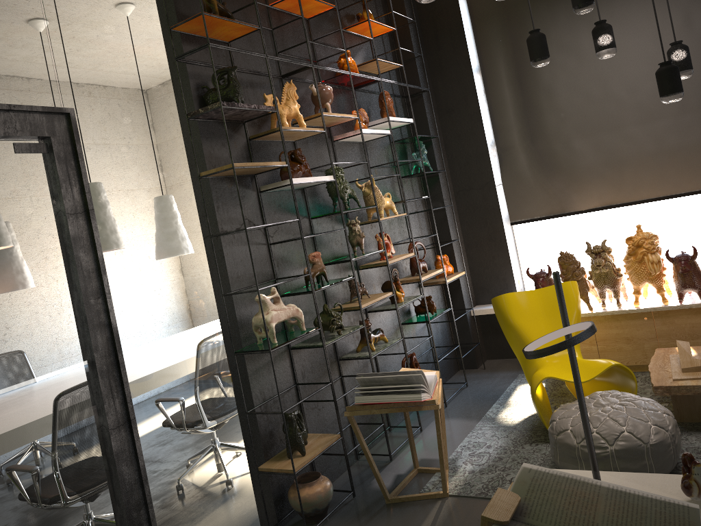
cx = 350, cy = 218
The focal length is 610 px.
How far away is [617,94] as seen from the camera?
5.28m

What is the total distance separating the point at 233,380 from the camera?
11.3 feet

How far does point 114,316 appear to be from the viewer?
9.34ft

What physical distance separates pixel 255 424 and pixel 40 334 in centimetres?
137

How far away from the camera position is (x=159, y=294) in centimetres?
311

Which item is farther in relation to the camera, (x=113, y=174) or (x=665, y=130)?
(x=665, y=130)

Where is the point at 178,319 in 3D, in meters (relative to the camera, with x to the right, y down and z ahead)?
(-0.91, 0.53, 3.19)

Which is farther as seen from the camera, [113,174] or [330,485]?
[330,485]

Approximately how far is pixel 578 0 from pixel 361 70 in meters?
2.11

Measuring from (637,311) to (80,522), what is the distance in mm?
4090

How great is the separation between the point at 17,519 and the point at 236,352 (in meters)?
1.29

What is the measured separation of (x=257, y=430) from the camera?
3.47 m

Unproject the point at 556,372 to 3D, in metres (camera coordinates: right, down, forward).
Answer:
(1.38, 1.03, 4.05)

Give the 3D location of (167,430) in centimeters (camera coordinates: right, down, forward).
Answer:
(-91, 105, 301)

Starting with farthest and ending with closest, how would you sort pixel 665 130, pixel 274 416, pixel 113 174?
1. pixel 665 130
2. pixel 274 416
3. pixel 113 174

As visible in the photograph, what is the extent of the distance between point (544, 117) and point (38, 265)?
446 centimetres

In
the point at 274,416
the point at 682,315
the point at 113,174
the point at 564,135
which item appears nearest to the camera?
the point at 113,174

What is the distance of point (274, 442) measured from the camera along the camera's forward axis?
11.7 feet

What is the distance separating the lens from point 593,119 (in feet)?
17.7

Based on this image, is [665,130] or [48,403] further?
[665,130]

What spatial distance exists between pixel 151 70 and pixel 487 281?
12.9 feet

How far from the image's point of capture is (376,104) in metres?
5.42

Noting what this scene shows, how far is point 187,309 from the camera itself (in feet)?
10.7
